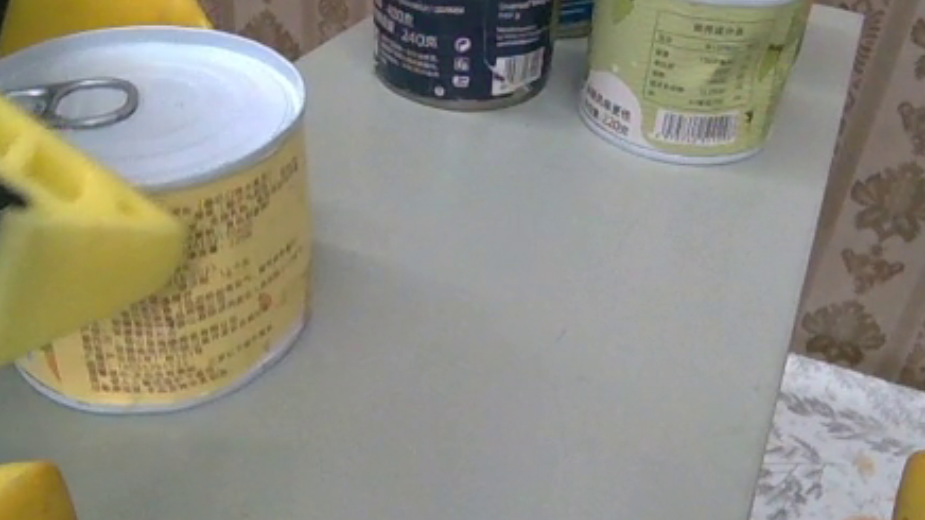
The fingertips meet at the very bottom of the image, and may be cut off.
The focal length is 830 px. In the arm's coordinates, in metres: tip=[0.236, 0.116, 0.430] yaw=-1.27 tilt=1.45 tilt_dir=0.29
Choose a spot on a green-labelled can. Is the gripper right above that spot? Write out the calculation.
Green-labelled can: pixel (699, 47)
Going straight down, the gripper lands: below the picture
Error right in the picture ~ 0.075 m
Error up in the picture ~ 0.190 m
Picture right, in the arm's axes = (cos(yaw), sin(yaw)) = (cos(-1.27), sin(-1.27)) = (0.296, -0.955)
Picture up, in the arm's axes = (-sin(yaw), cos(yaw)) = (0.955, 0.296)
Move = error right * picture right + error up * picture up = 0.075 * (0.296, -0.955) + 0.190 * (0.955, 0.296) = (0.204, -0.015) m
New position = tip + move = (0.236, 0.116) + (0.204, -0.015) = (0.440, 0.101) m
Length of the move = sqrt(0.204**2 + (-0.015)**2) = 0.205 m
Lined up (within 0.02 m)? 0.205 >= 0.02, so no
